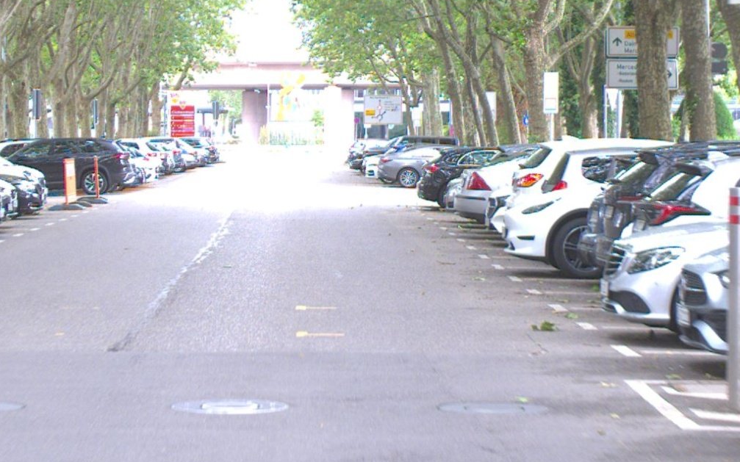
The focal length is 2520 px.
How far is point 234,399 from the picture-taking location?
15036mm

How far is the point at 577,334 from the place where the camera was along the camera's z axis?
2028 centimetres

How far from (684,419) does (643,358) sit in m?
3.74

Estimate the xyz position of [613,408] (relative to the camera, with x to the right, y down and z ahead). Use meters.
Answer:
(1.42, 1.03, 14.75)

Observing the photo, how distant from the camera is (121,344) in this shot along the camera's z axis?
19044 millimetres

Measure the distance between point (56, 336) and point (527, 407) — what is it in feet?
20.0

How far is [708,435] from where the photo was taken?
13.4 meters

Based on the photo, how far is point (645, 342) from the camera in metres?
19.8

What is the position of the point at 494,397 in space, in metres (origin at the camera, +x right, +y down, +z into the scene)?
(0.75, 1.00, 15.29)

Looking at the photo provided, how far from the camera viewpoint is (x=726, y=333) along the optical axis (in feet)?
54.7

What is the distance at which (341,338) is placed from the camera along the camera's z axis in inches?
779

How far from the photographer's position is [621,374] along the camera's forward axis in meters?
16.7

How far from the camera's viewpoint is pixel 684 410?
1470 cm

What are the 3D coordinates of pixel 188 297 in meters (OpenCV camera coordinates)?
(-1.78, 0.65, 24.71)
